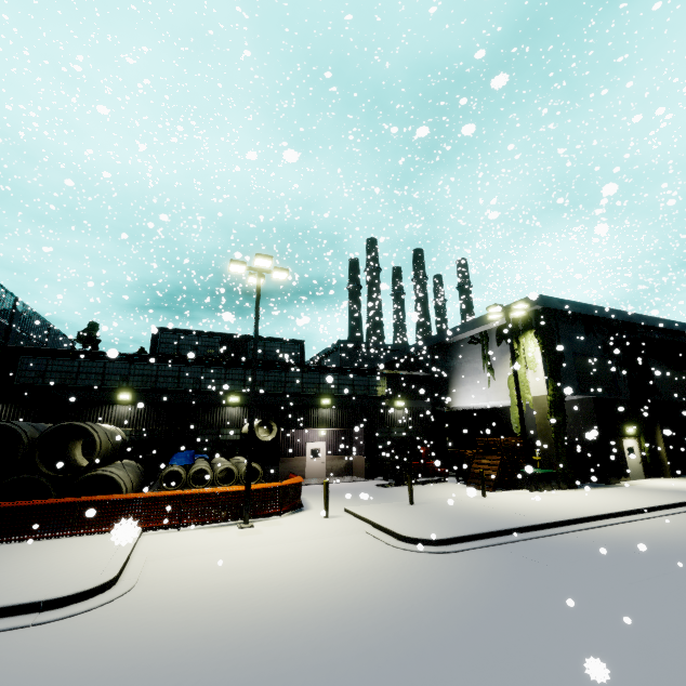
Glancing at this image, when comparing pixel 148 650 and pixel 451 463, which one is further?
pixel 451 463

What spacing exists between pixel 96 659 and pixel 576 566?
10031 millimetres

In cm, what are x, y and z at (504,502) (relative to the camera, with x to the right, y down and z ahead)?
(702, 698, 1499)

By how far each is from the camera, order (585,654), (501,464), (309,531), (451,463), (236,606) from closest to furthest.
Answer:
(585,654) < (236,606) < (309,531) < (501,464) < (451,463)

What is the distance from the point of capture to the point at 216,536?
11.1 m

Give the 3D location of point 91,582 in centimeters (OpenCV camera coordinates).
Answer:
(-524, 502, 720)

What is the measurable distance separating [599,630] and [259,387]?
1976cm

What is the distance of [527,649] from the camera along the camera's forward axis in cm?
526

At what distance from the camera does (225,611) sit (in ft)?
21.4

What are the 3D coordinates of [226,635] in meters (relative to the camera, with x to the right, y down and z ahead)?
(-1.94, 4.90, 5.75)

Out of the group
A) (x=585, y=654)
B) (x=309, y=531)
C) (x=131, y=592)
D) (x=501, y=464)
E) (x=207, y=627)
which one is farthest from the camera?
(x=501, y=464)

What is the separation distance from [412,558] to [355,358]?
40.4 meters

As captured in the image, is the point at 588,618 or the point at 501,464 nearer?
the point at 588,618

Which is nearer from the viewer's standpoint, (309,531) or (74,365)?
(309,531)

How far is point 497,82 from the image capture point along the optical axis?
3122 millimetres

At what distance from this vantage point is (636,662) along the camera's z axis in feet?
16.2

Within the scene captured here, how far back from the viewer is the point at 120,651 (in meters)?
5.35

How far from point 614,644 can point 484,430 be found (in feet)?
81.8

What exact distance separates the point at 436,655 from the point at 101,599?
256 inches

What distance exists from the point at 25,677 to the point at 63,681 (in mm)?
591

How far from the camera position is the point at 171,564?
9.01m

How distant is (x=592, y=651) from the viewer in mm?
5189

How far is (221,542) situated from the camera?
34.1 ft
